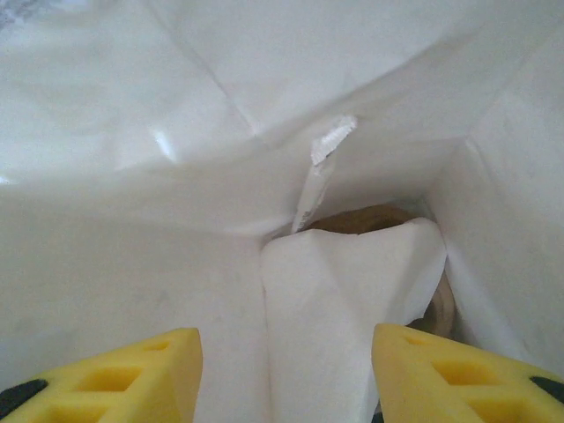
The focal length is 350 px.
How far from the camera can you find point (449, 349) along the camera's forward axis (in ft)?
0.243

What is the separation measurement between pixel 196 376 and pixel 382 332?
1.96 inches

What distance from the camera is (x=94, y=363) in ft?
0.232

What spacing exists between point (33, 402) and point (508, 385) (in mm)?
82

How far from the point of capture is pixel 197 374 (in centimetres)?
9.1

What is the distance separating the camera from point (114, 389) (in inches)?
2.86

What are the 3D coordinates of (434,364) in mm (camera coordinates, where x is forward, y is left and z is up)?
(69, -31, -31)

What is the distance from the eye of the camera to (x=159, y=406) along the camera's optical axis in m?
0.066

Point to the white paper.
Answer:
[352, 300]

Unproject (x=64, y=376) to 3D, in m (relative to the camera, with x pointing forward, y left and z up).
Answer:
(0.066, 0.042, -0.032)

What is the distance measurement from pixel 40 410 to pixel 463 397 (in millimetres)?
70

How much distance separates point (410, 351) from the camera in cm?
7.4

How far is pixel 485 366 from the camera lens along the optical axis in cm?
6.8

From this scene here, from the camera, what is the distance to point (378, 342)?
88 millimetres
